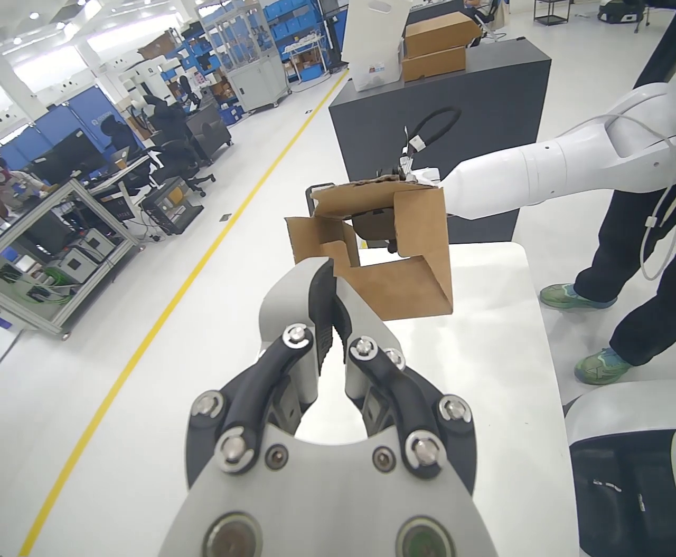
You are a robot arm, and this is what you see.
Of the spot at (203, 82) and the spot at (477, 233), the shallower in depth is the spot at (477, 233).
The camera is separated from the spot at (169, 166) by 3.10 meters.
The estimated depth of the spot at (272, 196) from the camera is 2.55 meters.
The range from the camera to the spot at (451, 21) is 0.76 meters.
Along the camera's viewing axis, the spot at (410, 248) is 0.15 meters out.
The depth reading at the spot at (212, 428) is 0.07 meters.
